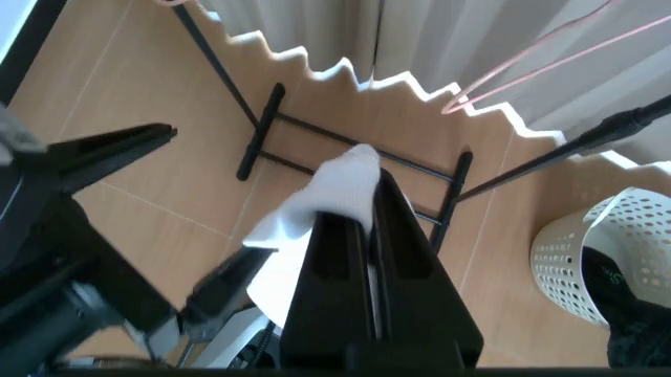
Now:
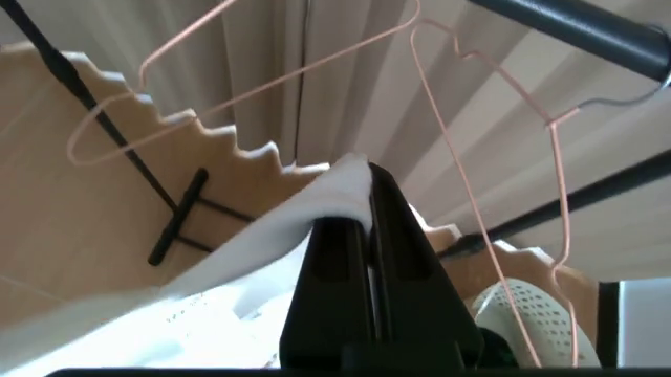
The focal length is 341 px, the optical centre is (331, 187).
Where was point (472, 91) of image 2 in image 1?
out of view
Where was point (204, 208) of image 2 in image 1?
[284, 124]
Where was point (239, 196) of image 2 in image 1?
[317, 110]
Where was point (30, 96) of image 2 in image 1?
[115, 23]
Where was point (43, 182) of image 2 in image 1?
[138, 106]
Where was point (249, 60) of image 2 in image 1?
out of view
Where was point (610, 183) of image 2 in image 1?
out of view
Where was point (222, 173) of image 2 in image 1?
[298, 88]
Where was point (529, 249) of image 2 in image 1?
[655, 164]
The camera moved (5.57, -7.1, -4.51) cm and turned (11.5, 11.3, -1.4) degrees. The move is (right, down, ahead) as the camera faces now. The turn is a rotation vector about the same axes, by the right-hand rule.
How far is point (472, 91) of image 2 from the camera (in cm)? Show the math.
Match in image 1: out of view, so can't triangulate
Depth ≈ 75.4 cm
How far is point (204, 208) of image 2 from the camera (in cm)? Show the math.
Match in image 1: (284, 124)
Lens distortion: small
Corrected for the turn = (284, 124) rotated by (-11.5, -11.3, 1.4) degrees = (215, 190)
Shift in y = 190 - 208 = -18 px
Pixels from centre = 190 - 187 = 3 px
Depth = (focal length * move down - pixels from centre * move ahead) / shift = (341 * (-7.1) - 3 * (-4.51)) / (-18) = (-2421.1 - (-13.53)) / (-18) = -2407.57 / (-18) = 133.8 cm
